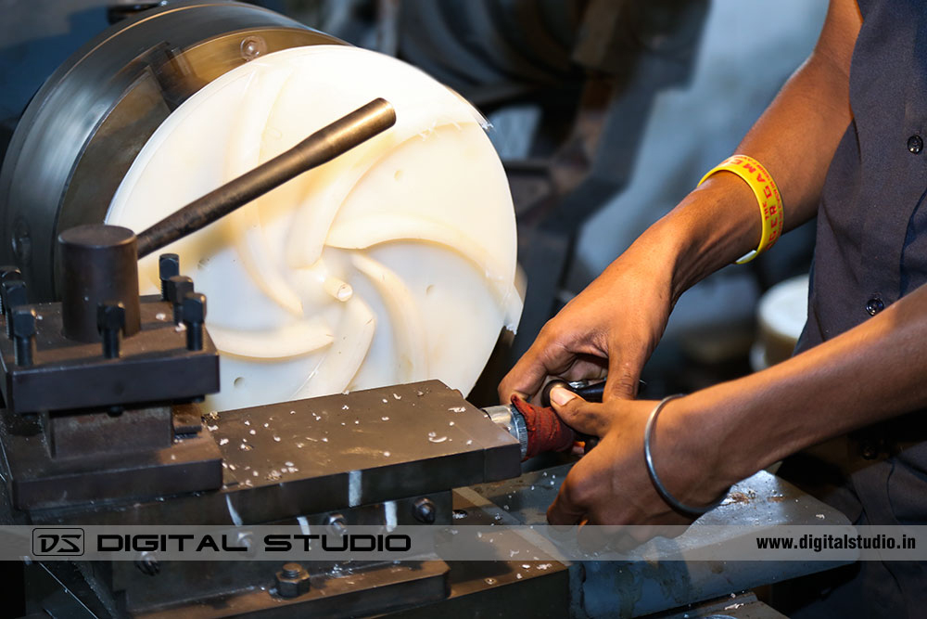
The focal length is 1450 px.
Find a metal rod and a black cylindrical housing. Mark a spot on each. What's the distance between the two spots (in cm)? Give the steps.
Metal rod: pixel (272, 174), depth: about 87.3 cm
Black cylindrical housing: pixel (97, 277), depth: about 79.7 cm
Offset in the image plane: about 10.7 cm
Depth offset = 87.3 - 79.7 = 7.6 cm
Straight-line distance = sqrt(offset in the image plane^2 + depth offset^2) = sqrt(10.7^2 + 7.6^2) = 13.1 cm
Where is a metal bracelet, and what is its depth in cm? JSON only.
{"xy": [653, 469], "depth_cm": 91.6}
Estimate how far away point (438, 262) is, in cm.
101.6
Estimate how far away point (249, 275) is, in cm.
95.4
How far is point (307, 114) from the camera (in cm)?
95.8
